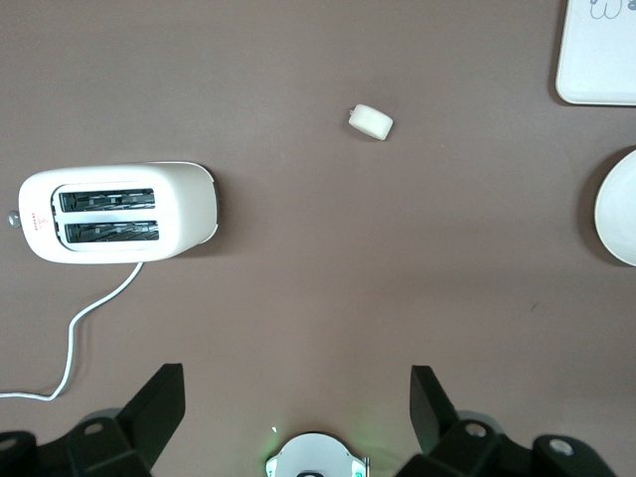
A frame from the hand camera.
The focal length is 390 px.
Q: Please compute the straight-line distance between the white toaster at x=119, y=212 and the spot at pixel x=320, y=194. Use cm. Use a full sentence.
A: The vector from the white toaster at x=119, y=212 to the spot at pixel x=320, y=194 has a length of 29.9 cm.
Q: depth from camera for the spot at pixel x=153, y=275
Use cm. Use a full sentence.
A: In this image, the depth of the spot at pixel x=153, y=275 is roughly 68.0 cm.
Q: Depth of the spot at pixel x=64, y=236 from the viewer? Use cm. Use a full sentence.
A: The spot at pixel x=64, y=236 is at a depth of 50.8 cm.
Q: Depth estimate for the spot at pixel x=254, y=220, please. Use cm. Use a full sentence.
A: The spot at pixel x=254, y=220 sits 65.2 cm from the camera.
Q: Find the distance between the white toaster at x=119, y=212 and the camera. Use cm. Use a full sentence.
A: The white toaster at x=119, y=212 appears at a camera distance of 50.9 cm.
Q: how far away is the spot at pixel x=207, y=255 from the camera in this shot
Use cm. Use a full sentence.
A: Along the camera's viewing axis, the spot at pixel x=207, y=255 is 66.8 cm out.
Q: Checking: how far is the spot at pixel x=320, y=194 from my camera right now? Use cm. Use a full sentence.
A: In this image, the depth of the spot at pixel x=320, y=194 is roughly 63.8 cm.
